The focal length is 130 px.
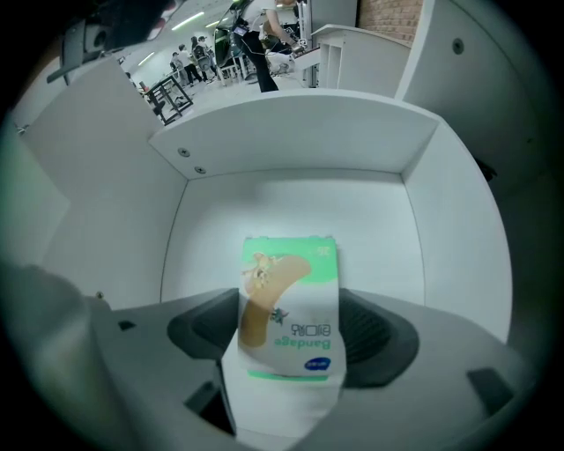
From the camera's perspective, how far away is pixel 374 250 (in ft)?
0.36

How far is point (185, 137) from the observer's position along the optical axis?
0.10m

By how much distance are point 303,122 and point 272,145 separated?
3.6cm

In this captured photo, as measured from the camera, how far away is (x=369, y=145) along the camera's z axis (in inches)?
4.06

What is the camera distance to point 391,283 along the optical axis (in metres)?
0.10

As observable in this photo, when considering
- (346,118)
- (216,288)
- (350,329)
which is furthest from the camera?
(216,288)

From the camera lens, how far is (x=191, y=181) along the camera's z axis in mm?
153

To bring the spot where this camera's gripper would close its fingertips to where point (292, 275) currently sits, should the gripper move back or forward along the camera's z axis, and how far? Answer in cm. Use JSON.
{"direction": "back", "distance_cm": 2.1}

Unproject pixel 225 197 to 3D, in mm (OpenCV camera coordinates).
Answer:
(-68, -30, 139)

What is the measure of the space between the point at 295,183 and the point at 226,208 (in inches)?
3.11

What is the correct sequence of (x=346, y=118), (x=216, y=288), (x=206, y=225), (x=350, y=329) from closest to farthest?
1. (x=350, y=329)
2. (x=346, y=118)
3. (x=216, y=288)
4. (x=206, y=225)

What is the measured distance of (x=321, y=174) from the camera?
13.6 cm

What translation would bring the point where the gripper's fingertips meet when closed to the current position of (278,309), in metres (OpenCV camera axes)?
(0.002, 0.001, -0.030)

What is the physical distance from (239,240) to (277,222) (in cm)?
4.0

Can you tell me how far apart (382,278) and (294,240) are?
3.52 inches

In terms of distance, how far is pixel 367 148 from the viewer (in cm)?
10.6

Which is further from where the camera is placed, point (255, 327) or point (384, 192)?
point (384, 192)

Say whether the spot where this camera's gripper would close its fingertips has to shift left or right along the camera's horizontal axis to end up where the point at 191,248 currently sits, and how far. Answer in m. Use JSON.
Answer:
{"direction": "left", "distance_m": 0.095}

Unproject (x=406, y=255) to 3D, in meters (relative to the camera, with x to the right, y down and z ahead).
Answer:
(0.120, 0.030, 0.104)

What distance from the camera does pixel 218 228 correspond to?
0.13m

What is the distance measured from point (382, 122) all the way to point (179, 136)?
7.27 inches

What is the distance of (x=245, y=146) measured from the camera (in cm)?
11.5

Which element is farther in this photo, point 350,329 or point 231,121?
point 231,121

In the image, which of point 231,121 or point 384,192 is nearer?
point 231,121

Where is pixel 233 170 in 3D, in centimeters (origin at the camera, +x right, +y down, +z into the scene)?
(-6.2, -6.4, 14.3)

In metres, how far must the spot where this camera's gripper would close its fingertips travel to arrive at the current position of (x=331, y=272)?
0.05

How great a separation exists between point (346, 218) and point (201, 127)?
0.16 metres
